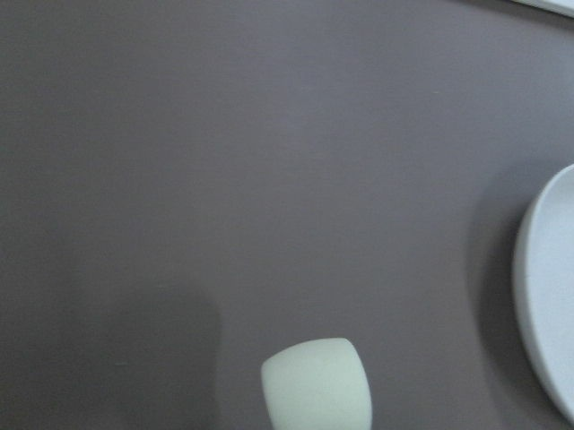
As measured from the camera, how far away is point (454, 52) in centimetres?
32.2

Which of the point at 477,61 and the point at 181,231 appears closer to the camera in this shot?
the point at 181,231

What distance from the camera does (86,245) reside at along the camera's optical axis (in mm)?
196

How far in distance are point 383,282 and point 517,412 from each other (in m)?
0.119

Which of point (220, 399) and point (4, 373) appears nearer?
point (4, 373)

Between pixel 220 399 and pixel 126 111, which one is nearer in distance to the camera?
pixel 220 399

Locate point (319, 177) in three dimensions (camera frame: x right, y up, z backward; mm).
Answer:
(19, 24, -251)

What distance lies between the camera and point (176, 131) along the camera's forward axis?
0.227m

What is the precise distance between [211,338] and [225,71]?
15.3 cm

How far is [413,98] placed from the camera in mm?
294

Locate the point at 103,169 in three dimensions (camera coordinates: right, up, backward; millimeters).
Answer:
(-92, 24, -208)

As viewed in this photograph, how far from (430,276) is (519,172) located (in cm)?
12.2

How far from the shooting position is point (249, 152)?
0.239 meters

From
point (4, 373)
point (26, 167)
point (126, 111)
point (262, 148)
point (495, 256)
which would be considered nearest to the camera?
point (4, 373)

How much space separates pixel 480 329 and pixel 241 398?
0.157m

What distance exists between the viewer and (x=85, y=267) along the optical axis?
19.3 centimetres

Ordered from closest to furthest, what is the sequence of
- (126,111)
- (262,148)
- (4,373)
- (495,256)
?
(4,373) < (126,111) < (262,148) < (495,256)

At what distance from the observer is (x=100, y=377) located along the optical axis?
183mm

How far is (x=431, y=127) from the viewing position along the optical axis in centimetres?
29.3

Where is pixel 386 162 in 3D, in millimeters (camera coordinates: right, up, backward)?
(64, 36, -271)

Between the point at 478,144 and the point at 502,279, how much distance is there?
9.8 centimetres

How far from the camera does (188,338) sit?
0.658 ft

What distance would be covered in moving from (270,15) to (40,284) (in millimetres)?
208
